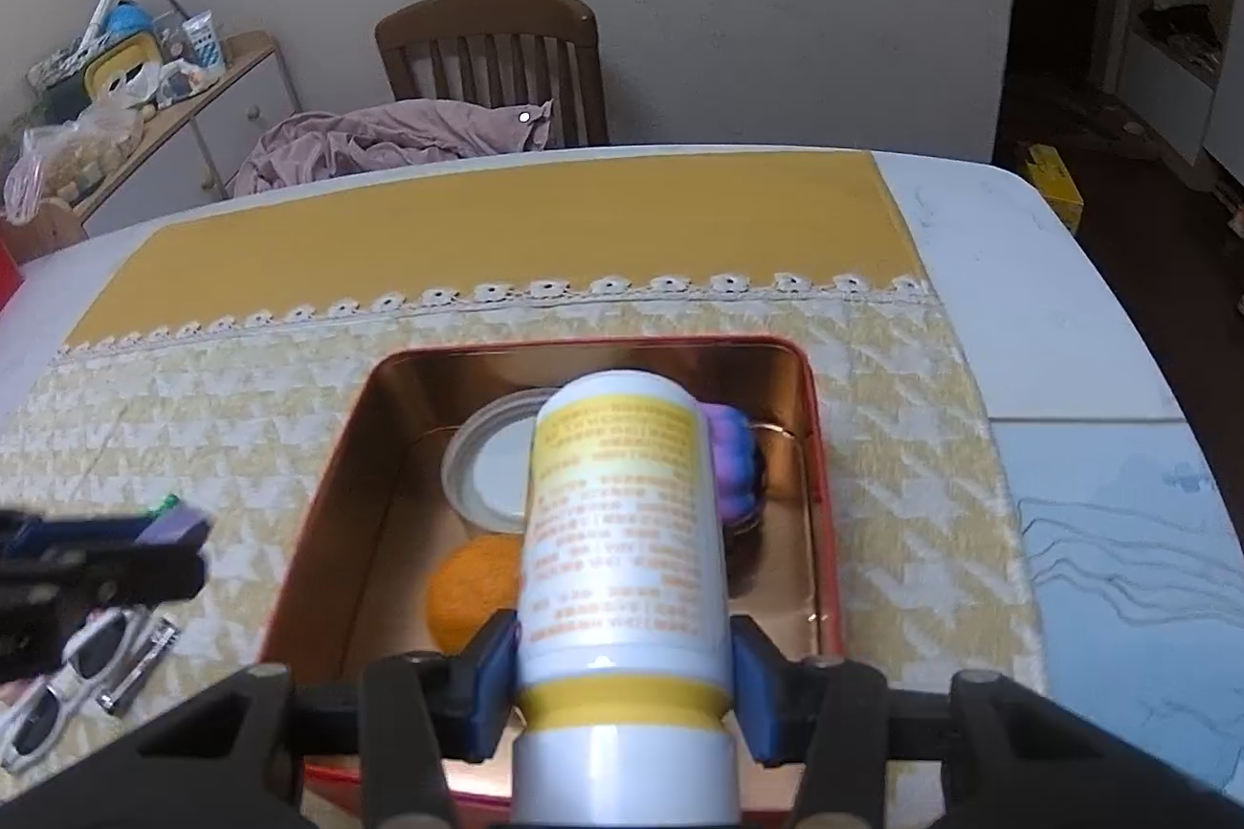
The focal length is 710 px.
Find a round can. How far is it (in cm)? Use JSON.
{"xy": [623, 575], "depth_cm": 12.2}
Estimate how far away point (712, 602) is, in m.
0.13
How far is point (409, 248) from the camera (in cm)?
47.1
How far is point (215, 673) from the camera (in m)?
0.28
